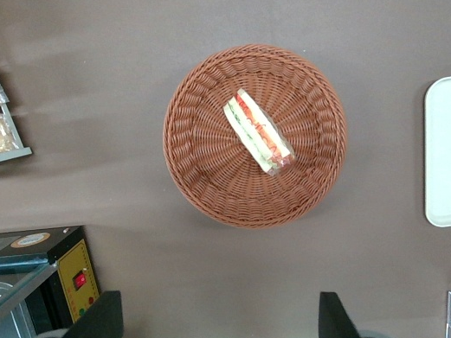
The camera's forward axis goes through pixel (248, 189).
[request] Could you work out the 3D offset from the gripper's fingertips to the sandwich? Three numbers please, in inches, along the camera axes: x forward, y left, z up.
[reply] [12.9, -1.0, 5.3]
